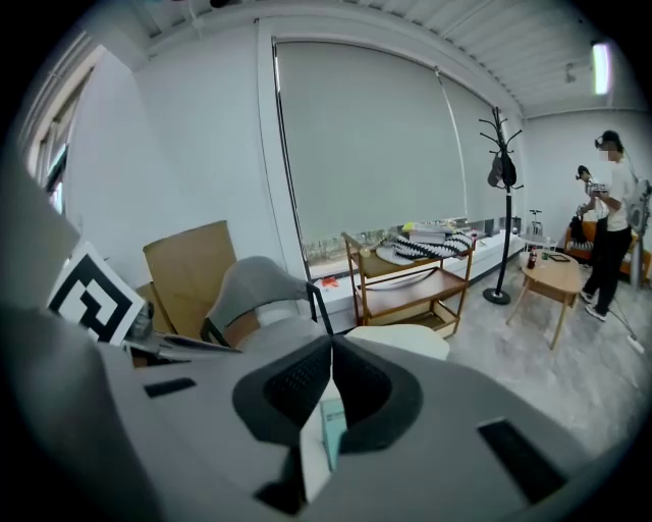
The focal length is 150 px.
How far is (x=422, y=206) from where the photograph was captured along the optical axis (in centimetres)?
118.0

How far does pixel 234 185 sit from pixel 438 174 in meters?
1.618

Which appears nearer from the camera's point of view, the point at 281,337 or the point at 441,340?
the point at 441,340

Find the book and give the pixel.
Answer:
(331, 433)

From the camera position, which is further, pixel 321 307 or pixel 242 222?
pixel 242 222

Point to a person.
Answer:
(611, 224)

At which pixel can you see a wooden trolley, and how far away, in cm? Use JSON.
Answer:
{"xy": [408, 274], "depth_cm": 101.5}

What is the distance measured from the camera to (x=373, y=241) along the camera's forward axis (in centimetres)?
120.2

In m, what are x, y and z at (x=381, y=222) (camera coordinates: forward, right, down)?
(1.135, 0.394, -0.300)

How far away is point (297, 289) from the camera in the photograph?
29.63 inches

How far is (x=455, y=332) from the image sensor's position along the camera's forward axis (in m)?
0.935

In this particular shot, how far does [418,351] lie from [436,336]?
0.108 m

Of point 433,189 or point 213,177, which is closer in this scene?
point 213,177

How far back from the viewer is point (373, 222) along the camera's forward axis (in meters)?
1.121

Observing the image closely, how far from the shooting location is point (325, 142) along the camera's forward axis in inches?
34.96

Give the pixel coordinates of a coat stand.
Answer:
(507, 219)

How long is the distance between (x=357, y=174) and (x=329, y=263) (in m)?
0.707

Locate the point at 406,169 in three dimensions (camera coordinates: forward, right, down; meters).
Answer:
(1.061, 0.618, -0.742)

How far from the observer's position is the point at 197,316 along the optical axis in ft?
2.482

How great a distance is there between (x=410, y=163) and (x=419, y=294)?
3.393 ft

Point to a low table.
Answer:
[555, 274]

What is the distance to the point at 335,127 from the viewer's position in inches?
34.30
